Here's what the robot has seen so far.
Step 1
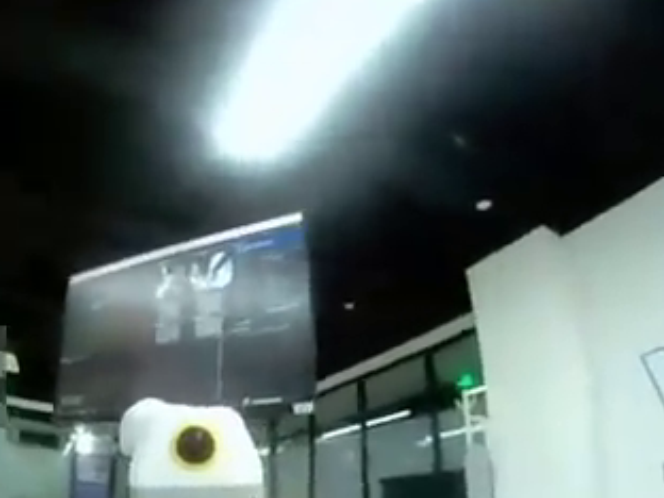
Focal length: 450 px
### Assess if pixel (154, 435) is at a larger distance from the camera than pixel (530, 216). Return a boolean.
False

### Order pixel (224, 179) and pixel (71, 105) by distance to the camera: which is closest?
Pixel (71, 105)

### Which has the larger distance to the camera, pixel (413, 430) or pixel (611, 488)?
Pixel (413, 430)

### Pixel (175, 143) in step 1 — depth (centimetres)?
219 centimetres

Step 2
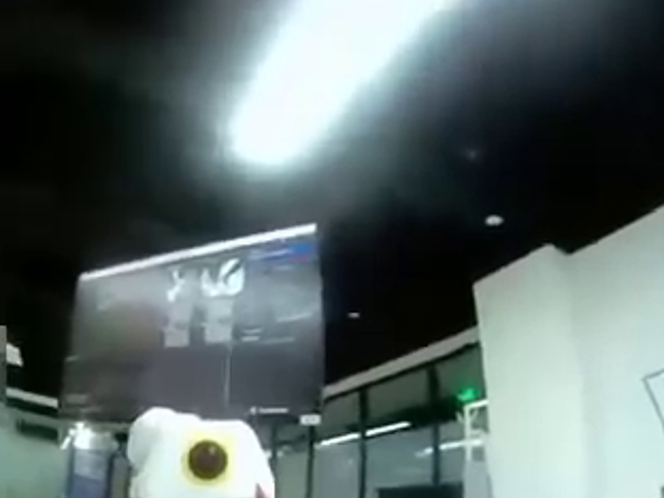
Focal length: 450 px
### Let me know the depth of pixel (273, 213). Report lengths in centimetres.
264 centimetres

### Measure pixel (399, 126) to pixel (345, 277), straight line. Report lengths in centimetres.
134 centimetres

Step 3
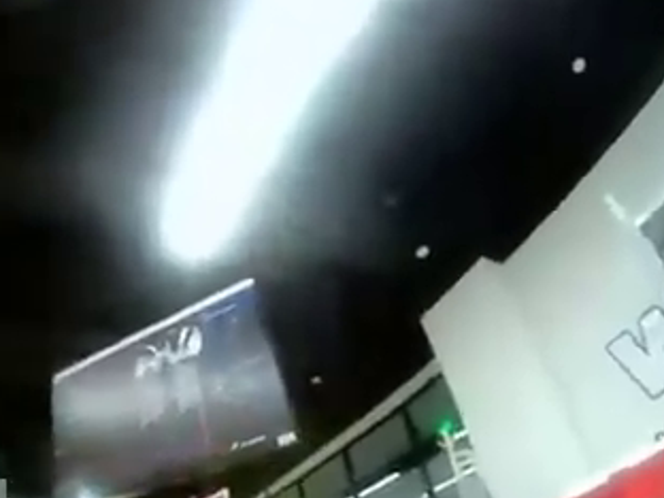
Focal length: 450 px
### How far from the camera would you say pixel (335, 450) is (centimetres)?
464 centimetres

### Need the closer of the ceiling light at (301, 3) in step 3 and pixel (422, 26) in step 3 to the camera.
The ceiling light at (301, 3) in step 3

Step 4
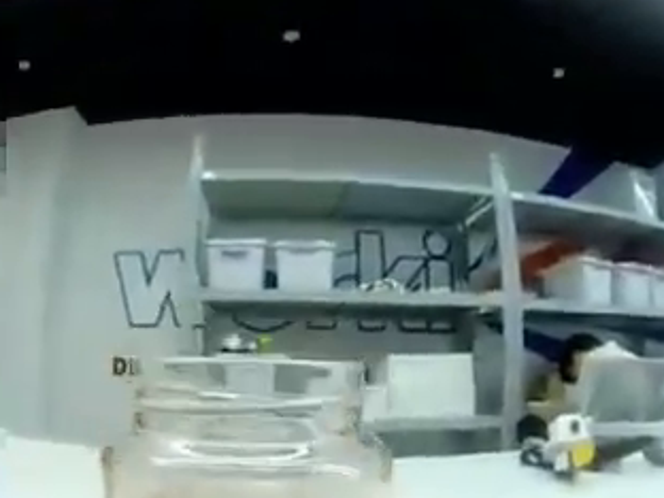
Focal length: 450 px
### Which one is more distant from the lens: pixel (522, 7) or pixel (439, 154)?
Pixel (439, 154)

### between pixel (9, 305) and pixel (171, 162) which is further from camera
Pixel (171, 162)

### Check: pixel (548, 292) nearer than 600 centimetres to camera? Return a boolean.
True

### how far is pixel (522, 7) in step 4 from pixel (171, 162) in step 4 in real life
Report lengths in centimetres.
229 centimetres

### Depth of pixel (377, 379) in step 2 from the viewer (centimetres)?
463 centimetres

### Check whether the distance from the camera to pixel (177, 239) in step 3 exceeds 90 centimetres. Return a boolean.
True

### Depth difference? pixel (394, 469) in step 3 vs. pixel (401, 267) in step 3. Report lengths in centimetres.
105 centimetres

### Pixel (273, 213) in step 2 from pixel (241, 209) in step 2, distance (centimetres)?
19 centimetres

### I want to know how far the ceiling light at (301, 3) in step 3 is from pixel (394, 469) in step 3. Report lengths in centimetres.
398 centimetres

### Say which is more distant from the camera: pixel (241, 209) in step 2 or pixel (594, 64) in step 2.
Pixel (241, 209) in step 2

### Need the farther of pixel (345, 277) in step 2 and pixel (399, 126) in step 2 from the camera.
Pixel (345, 277) in step 2

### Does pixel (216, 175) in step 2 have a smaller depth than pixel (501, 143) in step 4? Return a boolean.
True

